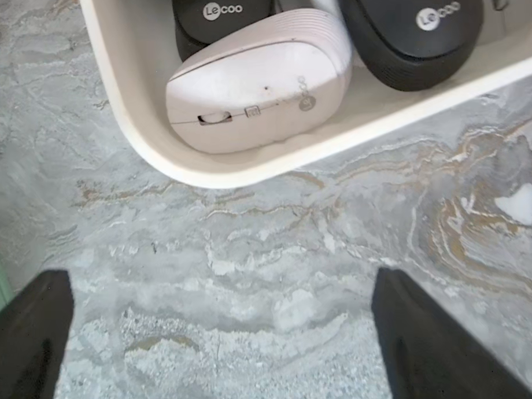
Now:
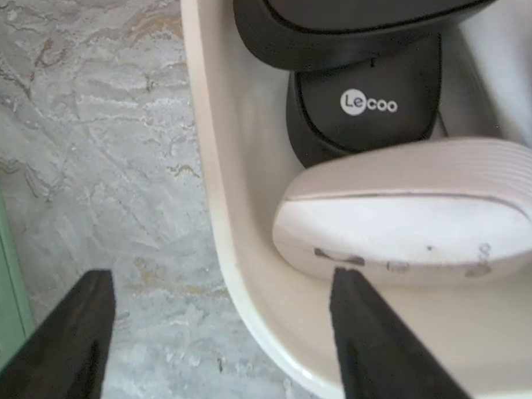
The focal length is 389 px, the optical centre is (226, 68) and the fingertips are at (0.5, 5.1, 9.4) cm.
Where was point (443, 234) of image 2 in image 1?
[271, 74]
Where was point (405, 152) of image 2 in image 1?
[243, 30]
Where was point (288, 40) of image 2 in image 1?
out of view
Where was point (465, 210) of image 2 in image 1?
[279, 52]
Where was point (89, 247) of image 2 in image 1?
[38, 182]
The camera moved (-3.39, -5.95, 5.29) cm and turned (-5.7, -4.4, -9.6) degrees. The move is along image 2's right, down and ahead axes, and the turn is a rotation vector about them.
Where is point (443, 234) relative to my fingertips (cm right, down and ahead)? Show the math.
Same point in image 1: (271, 74)
Lens distortion: small
Corrected for the turn = (271, 74) rotated by (5.7, 4.4, 9.6) degrees = (303, 45)
Disparity in y = 45 − 234 = -189 px
Pixels from centre = 45 − 68 = -23 px
Depth = (focal length × move down − pixels from centre × move ahead) / disparity = (389 × (-5.95) − (-23) × 5.29) / (-189) = (-2314.55 − (-121.67)) / (-189) = -2192.88 / (-189) = 11.6 cm
Right of the camera ≈ 6.5 cm
Down from the camera ≈ 4.6 cm
Offset = (right, down, depth) − fingertips = (6.5, 4.6, 11.6) − (0.5, 5.1, 9.4) = (6.0, -0.5, 2.2) cm
Would the fingertips close on that exact spot? no
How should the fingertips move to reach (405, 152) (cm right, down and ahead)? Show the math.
Same point in image 1: (243, 30)
Lens distortion: small
Corrected for the turn = (243, 30) rotated by (5.7, 4.4, 9.6) degrees = (283, -4)
Disparity in y = -4 − 152 = -156 px
Pixels from centre = -4 − 68 = -72 px
Depth = (focal length × move down − pixels from centre × move ahead) / disparity = (389 × (-5.95) − (-72) × 5.29) / (-156) = (-2314.55 − (-380.88)) / (-156) = -1933.67 / (-156) = 12.4 cm
Right of the camera ≈ 5.8 cm
Down from the camera ≈ 2.5 cm
Offset = (right, down, depth) − fingertips = (5.8, 2.5, 12.4) − (0.5, 5.1, 9.4) = (5.3, -2.6, 3.0) cm
Would the fingertips close on that exact spot? no
